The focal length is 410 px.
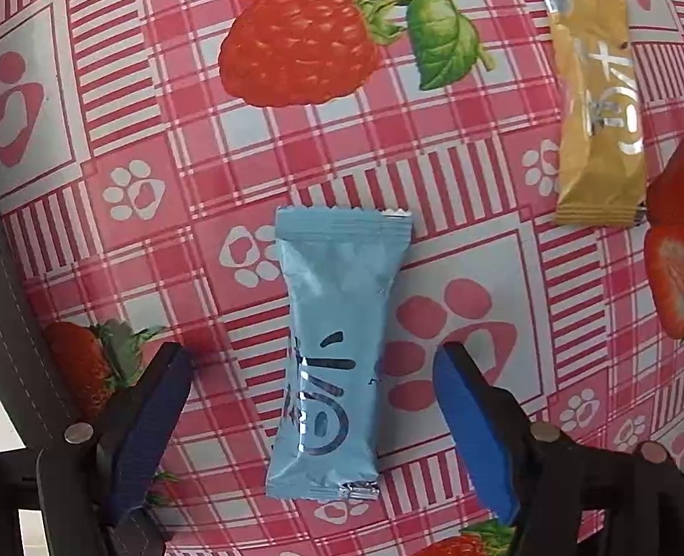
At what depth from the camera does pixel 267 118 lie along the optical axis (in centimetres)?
12.4

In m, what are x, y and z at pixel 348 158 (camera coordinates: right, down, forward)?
(0.002, -0.038, 0.129)

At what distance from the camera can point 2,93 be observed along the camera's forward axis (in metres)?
0.109

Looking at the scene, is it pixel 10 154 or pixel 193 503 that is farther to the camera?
pixel 193 503

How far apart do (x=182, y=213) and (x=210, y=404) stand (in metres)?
0.070

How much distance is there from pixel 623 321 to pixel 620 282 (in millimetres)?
19

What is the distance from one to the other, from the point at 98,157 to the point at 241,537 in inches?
6.64

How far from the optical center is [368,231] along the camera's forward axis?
0.413 feet

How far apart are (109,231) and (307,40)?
0.094 m

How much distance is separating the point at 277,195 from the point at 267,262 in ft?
0.072

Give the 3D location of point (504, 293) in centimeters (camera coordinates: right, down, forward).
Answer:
(6.0, 0.7, 14.5)

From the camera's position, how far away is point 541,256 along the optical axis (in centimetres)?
14.3

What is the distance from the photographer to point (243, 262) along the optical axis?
133 millimetres

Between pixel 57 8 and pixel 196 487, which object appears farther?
pixel 196 487

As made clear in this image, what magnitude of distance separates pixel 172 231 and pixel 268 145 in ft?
0.140

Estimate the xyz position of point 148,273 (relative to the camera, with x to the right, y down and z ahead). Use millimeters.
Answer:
(-66, -1, 131)

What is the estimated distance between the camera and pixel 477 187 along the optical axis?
13.5 cm

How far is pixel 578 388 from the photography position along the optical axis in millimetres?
157

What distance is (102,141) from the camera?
0.119 meters

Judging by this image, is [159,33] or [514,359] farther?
[514,359]

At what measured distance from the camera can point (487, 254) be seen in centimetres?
14.0
